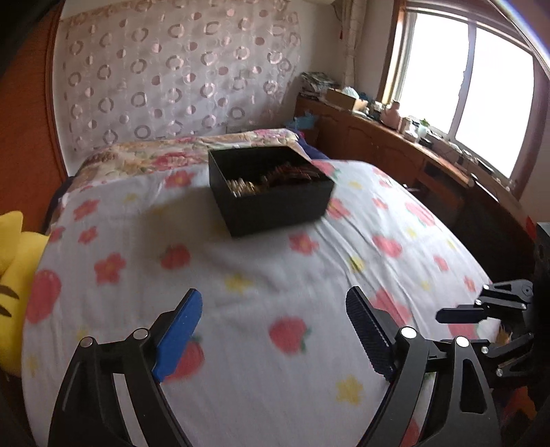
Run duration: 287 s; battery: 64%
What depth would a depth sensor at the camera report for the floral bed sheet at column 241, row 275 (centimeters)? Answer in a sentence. I'd say 19.7 cm.
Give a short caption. A gripper reaches over a bed holding an open box, beside a bright window.
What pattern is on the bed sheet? red and yellow flowers
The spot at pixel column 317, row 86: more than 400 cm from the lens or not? nope
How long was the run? 287 s
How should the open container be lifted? keep it level, grip the sides
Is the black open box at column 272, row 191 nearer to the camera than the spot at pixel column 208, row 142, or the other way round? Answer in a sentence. The black open box at column 272, row 191 is closer to the camera.
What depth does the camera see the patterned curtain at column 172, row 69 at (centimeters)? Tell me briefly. Roughly 123.9 cm.
